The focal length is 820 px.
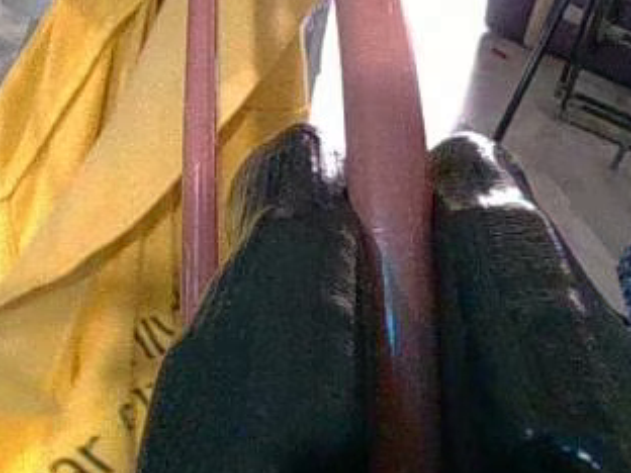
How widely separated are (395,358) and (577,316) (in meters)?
0.016

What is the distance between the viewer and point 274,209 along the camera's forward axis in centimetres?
7.2

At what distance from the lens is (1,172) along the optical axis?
11.47 inches

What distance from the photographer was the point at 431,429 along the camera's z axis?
0.231 feet

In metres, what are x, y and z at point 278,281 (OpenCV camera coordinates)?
(-0.003, 0.003, 0.065)

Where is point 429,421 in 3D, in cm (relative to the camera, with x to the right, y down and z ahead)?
(1.0, 1.5, 7.1)

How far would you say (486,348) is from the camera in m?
0.063

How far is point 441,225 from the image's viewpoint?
0.250 ft

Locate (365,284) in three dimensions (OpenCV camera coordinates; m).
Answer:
(0.004, 0.004, 0.072)

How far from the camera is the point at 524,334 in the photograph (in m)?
0.063

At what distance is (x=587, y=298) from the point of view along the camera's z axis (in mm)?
67

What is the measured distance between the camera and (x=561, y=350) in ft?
0.202

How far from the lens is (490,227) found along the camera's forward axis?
73mm
